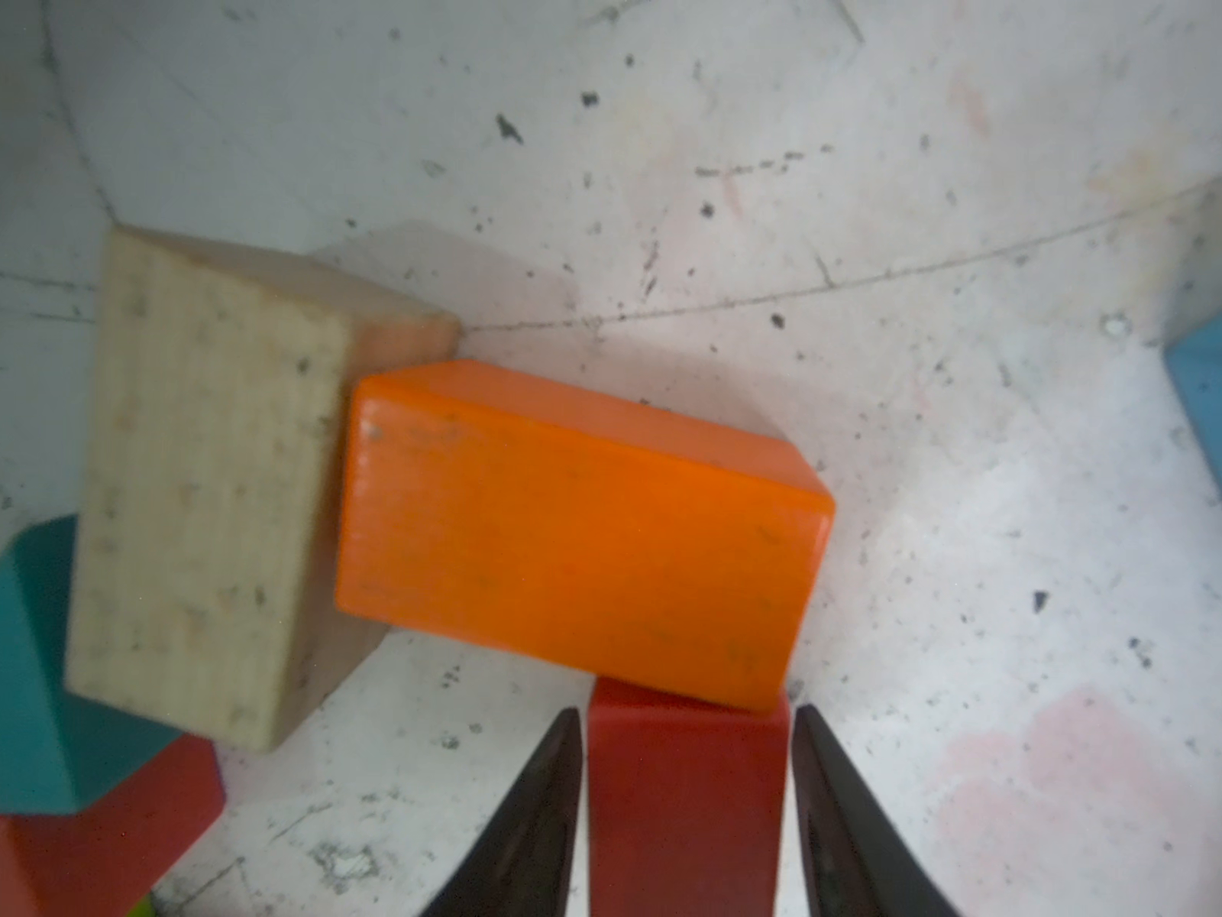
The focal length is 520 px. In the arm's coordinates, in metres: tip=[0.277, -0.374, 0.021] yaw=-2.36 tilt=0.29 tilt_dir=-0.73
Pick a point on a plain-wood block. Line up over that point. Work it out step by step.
Plain-wood block: at (203, 490)
Spot straight below the gripper: (689, 738)
Error right in the image ≈ -0.058 m
Error up in the image ≈ 0.051 m
Image right, in the arm's axes = (cos(yaw), sin(yaw)) = (cos(-2.36), sin(-2.36)) = (-0.710, -0.704)
Image up, in the arm's axes = (-sin(yaw), cos(yaw)) = (0.704, -0.710)
Move = error right · image right + error up · image up = -0.058 · (-0.710, -0.704) + 0.051 · (0.704, -0.710) = (0.077, 0.005) m
Target = tip + move = (0.277, -0.374) + (0.077, 0.005) = (0.354, -0.369) m
Length of the move = √(0.077² + 0.005²) = 0.077 m
Lined up before moving (within 0.02 m)? 0.077 ≥ 0.02, so no
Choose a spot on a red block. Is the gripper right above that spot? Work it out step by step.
Red block: at (684, 792)
Spot straight below the gripper: (689, 738)
Error right in the image ≈ 0.001 m
Error up in the image ≈ 0.009 m (measured in the arm's xy plane; from this camera angle, the point appears below the landing spot)
Image right, in the arm's axes = (cos(yaw), sin(yaw)) = (cos(-2.36), sin(-2.36)) = (-0.710, -0.704)
Image up, in the arm's axes = (-sin(yaw), cos(yaw)) = (0.704, -0.710)
Move = error right · image right + error up · image up = 0.001 · (-0.710, -0.704) + 0.009 · (0.704, -0.710) = (0.006, -0.007) m
Target = tip + move = (0.277, -0.374) + (0.006, -0.007) = (0.283, -0.381) m
Length of the move = √(0.006² + (-0.007)²) = 0.009 m
Lined up (within 0.02 m)? 0.009 < 0.02, so yes
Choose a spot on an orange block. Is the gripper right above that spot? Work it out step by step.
Orange block: at (577, 540)
Spot straight below the gripper: (689, 738)
Error right in the image ≈ -0.013 m
Error up in the image ≈ 0.045 m
Image right, in the arm's axes = (cos(yaw), sin(yaw)) = (cos(-2.36), sin(-2.36)) = (-0.710, -0.704)
Image up, in the arm's axes = (-sin(yaw), cos(yaw)) = (0.704, -0.710)
Move = error right · image right + error up · image up = -0.013 · (-0.710, -0.704) + 0.045 · (0.704, -0.710) = (0.041, -0.023) m
Target = tip + move = (0.277, -0.374) + (0.041, -0.023) = (0.318, -0.397) m
Length of the move = √(0.041² + (-0.023)²) = 0.047 m
Lined up (within 0.02 m)? 0.047 ≥ 0.02, so no
